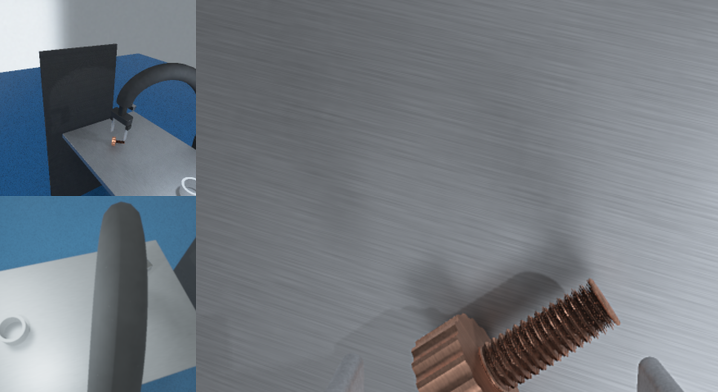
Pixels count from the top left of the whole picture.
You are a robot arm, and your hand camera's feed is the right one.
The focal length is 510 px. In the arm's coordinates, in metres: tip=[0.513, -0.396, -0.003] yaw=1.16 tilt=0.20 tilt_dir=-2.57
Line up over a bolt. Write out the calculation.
Bolt: at (514, 352)
Going straight down, the gripper lands at: (509, 355)
Gap right in the picture ≈ 0.002 m
Gap up in the picture ≈ 0.001 m
Picture right, in the arm's axes = (cos(yaw), sin(yaw)) = (cos(1.16), sin(1.16)) = (0.399, 0.917)
Picture up, in the arm's axes = (-sin(yaw), cos(yaw)) = (-0.917, 0.399)
Move = gap right · picture right + gap up · picture up = 0.002 · (0.399, 0.917) + 0.001 · (-0.917, 0.399) = (0.000, 0.002) m
New position = tip + move = (0.513, -0.396) + (0.000, 0.002) = (0.513, -0.394) m
Length of the move = √(0.000² + 0.002²) = 0.002 m
Lined up to begin with (within 0.02 m)? 0.002 < 0.02, so yes
